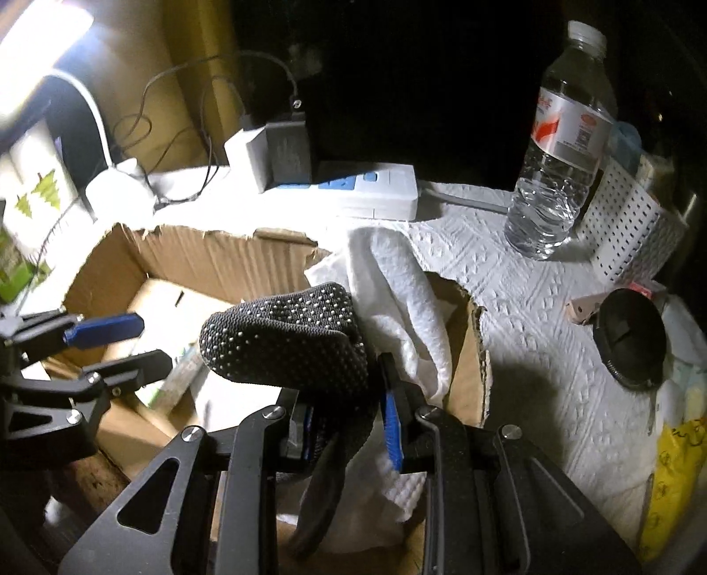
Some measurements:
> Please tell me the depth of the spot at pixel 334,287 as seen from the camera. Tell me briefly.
The range from the camera to the spot at pixel 334,287 is 0.115 m.
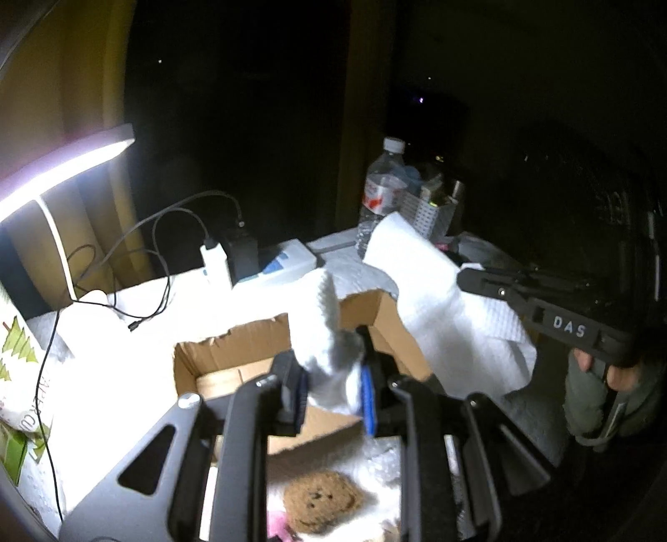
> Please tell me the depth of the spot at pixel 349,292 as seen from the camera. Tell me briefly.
The range from the camera to the spot at pixel 349,292 is 0.406 m.
